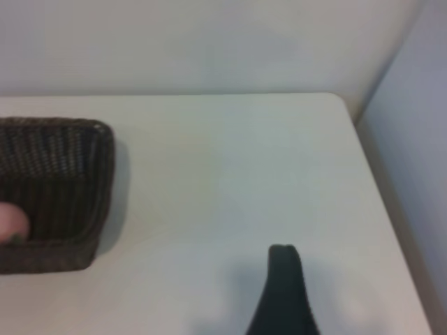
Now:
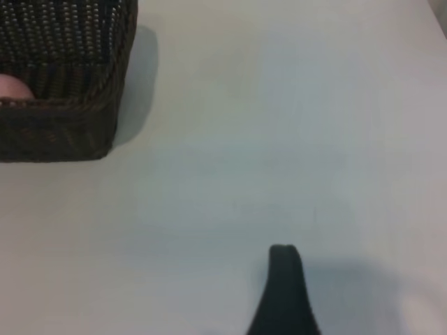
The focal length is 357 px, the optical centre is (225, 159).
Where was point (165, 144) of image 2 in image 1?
[140, 251]
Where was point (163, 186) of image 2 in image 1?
[140, 291]
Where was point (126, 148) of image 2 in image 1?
[107, 256]
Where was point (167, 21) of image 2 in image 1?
[137, 132]
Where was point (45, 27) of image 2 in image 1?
[34, 154]
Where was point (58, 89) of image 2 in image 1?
[46, 205]
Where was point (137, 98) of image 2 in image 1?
[115, 208]
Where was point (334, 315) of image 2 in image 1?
out of view
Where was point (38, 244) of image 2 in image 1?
out of view
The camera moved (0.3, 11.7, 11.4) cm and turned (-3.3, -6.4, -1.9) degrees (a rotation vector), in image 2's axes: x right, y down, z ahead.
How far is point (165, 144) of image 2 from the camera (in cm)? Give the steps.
Match in image 1: (140, 251)
Lens distortion: small
With the camera's turn undone = (140, 251) rotated by (3.3, 6.4, 1.9) degrees = (179, 226)
Shift in y = 226 - 144 = 82 px
Pixels from centre = 226 - 159 = 67 px
Depth = (focal length * move down - pixels from centre * move ahead) / shift = (357 * 11.7 - 67 * 11.4) / 82 = (4176.9 - 763.8) / 82 = 3413.1 / 82 = 41.6 cm
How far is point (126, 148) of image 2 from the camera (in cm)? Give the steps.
Match in image 1: (107, 256)
Lens distortion: small
With the camera's turn undone = (107, 256) rotated by (3.3, 6.4, 1.9) degrees = (148, 229)
Shift in y = 229 - 148 = 81 px
Pixels from centre = 229 - 159 = 70 px
Depth = (focal length * move down - pixels from centre * move ahead) / shift = (357 * 11.7 - 70 * 11.4) / 81 = (4176.9 - 798) / 81 = 3378.9 / 81 = 41.7 cm
